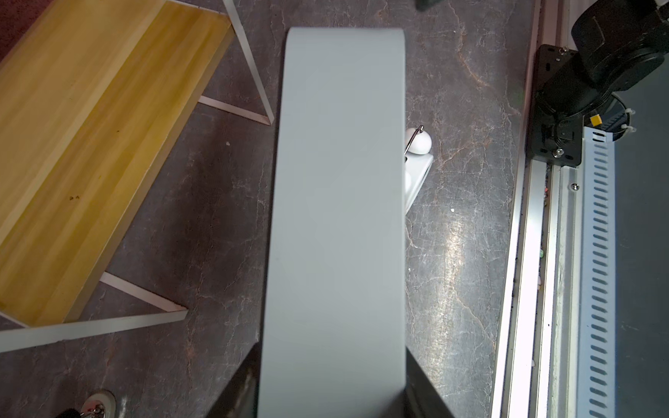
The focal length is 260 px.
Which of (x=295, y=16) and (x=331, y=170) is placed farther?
(x=295, y=16)

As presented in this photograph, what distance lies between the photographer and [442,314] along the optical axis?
32.9cm

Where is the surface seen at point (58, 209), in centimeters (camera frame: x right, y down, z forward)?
(-22.0, 0.0, 19.8)

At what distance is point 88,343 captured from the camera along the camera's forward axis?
318mm

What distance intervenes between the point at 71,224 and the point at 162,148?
0.086 meters

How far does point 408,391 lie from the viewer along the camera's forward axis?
0.232 feet

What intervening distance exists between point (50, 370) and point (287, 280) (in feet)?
1.468

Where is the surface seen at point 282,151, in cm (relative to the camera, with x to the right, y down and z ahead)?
(-1.6, -1.6, 7.8)

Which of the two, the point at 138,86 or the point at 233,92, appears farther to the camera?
the point at 233,92

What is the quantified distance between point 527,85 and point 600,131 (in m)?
0.120

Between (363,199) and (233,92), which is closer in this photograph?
(363,199)

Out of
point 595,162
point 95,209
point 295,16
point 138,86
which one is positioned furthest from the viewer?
point 295,16

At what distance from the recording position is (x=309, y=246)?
0.073 meters

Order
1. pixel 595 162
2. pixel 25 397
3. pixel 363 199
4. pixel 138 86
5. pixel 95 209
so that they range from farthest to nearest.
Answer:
pixel 595 162, pixel 25 397, pixel 138 86, pixel 95 209, pixel 363 199

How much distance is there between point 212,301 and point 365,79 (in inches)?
13.30

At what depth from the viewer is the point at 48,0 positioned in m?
0.383

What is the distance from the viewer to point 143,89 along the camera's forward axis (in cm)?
22.9

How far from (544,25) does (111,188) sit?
0.668 meters

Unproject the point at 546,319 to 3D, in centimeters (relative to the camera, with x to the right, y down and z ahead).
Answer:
(26.2, 12.9, 32.7)

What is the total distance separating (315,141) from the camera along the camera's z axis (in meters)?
0.079

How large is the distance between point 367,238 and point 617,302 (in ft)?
1.447

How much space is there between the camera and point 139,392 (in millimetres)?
303

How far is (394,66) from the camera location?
8.3 cm
